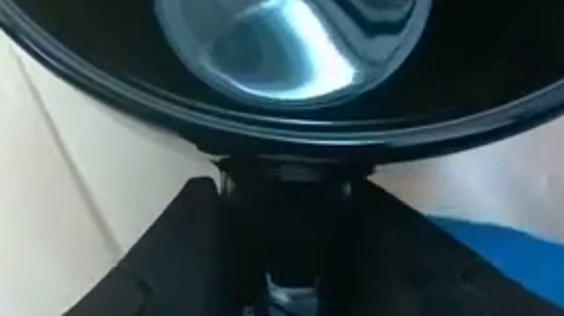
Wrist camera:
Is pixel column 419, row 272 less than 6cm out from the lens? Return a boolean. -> false
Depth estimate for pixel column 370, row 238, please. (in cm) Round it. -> 9cm
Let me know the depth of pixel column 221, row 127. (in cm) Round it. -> 7cm
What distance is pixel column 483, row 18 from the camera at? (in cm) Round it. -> 13cm
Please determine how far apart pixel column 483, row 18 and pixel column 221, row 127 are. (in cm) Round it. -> 8cm
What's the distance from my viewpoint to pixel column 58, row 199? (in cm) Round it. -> 18cm
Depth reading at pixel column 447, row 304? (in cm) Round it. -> 7cm
